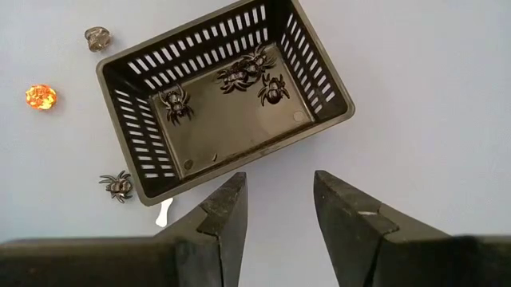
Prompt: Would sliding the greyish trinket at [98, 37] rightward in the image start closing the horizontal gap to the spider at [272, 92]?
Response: Yes.

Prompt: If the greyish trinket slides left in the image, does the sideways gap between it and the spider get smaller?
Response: No.

